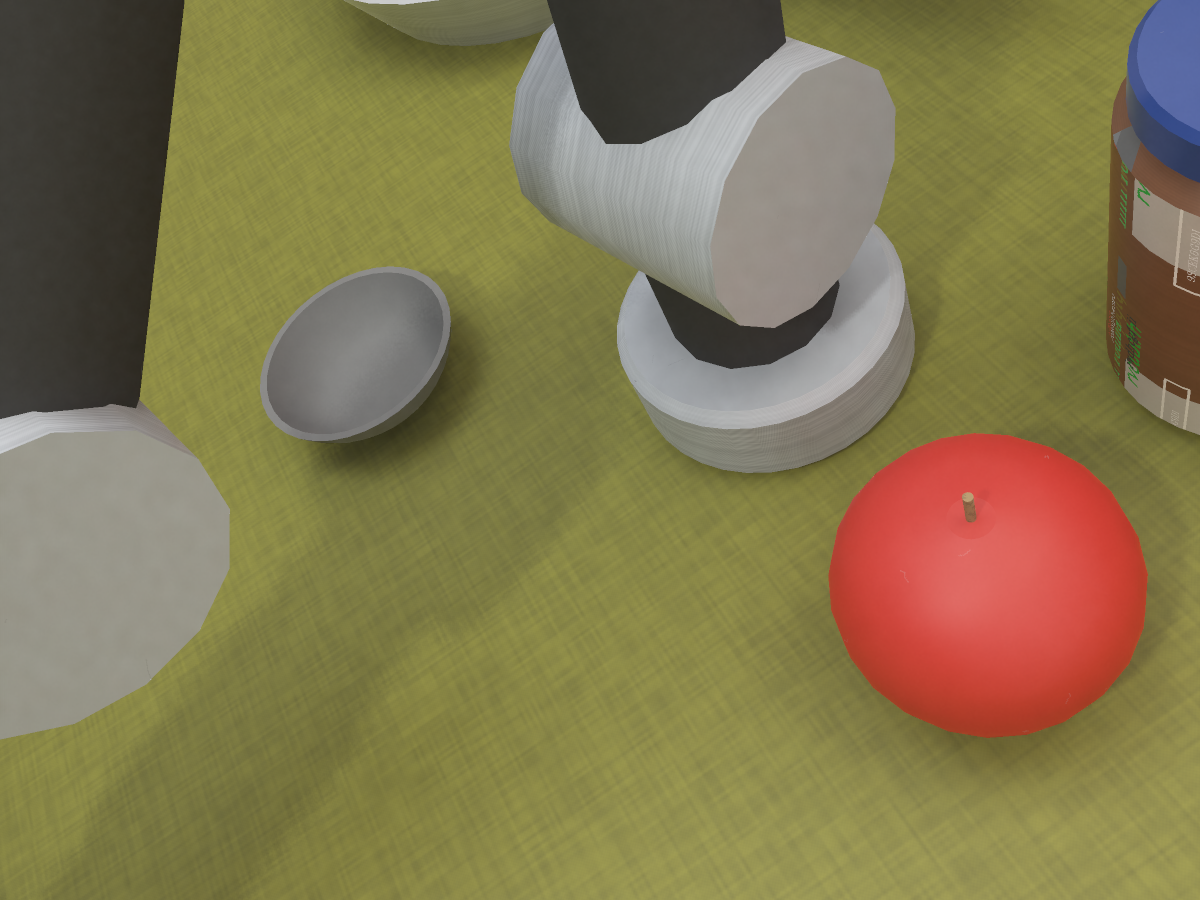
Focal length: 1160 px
Operator: Between the bowl at (357,356) and the surface at (15,158), what's closest to the camera?
Robot: the surface at (15,158)
Operator: Give the depth of the surface at (583,325) relative to the camera.
Robot: around 0.443m
Operator: I'd like the distance from the camera to the surface at (159,87).
Robot: around 0.209m
Operator: What depth would a depth sensor at the camera report for the surface at (1084,651)?
Robot: around 0.265m
Operator: Relative to the camera, is the surface at (150,168) farther off than the surface at (115,645)? (yes/no)
Robot: no
